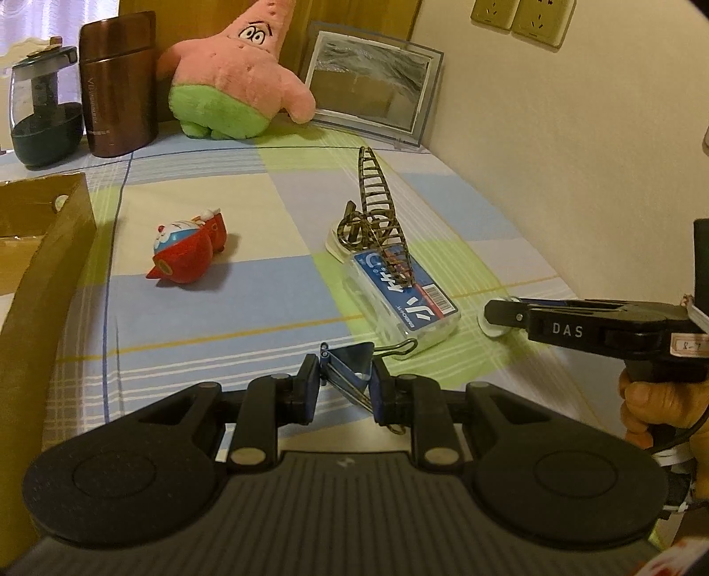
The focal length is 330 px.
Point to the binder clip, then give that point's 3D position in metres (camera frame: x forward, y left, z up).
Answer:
[350, 368], at (0.134, -0.002, -0.036)

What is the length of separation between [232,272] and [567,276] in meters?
0.38

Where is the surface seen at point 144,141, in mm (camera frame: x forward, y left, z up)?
(360, 273, 190)

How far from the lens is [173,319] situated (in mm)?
208

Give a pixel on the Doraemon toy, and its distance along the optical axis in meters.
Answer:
(188, 251), 0.207 meters

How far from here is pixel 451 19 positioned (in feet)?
1.30

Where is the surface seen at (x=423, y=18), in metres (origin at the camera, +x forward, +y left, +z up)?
(0.447, -0.143, 0.478)

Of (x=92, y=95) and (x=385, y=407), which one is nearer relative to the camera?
(x=385, y=407)

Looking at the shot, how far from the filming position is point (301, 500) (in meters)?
0.05

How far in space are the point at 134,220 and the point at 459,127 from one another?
0.47m

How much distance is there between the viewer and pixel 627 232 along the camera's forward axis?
0.26 metres

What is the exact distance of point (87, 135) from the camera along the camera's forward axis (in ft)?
1.04

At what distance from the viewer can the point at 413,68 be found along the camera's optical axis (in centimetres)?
43.5

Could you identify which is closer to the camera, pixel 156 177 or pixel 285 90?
pixel 156 177

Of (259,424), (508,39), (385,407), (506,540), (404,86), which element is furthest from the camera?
(404,86)

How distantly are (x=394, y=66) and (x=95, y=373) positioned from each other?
0.54 m

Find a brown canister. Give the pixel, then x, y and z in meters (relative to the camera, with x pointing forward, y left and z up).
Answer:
(118, 84), at (0.283, 0.281, 0.244)

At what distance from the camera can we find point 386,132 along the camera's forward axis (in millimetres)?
488

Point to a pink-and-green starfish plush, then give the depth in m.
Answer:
(235,75), 0.328 m

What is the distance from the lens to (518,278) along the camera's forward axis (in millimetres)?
324

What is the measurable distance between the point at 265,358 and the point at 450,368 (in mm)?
130
